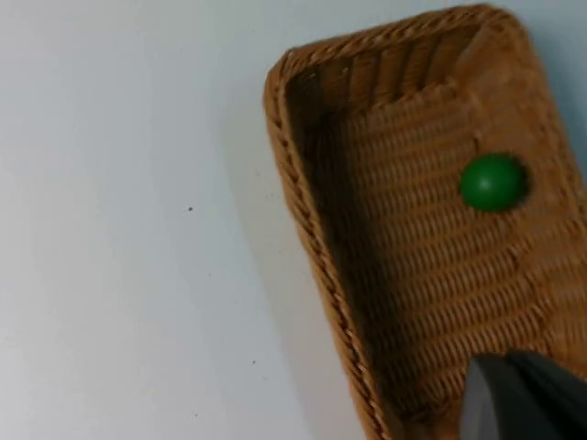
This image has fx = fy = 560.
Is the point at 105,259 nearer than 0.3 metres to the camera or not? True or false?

False.

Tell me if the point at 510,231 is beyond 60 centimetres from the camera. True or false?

False.

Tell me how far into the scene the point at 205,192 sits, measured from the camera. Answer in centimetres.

42.2 centimetres.

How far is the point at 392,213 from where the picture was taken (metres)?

0.426 metres.

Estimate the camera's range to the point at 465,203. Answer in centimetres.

42.5 centimetres.

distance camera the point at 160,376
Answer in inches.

15.6 inches.

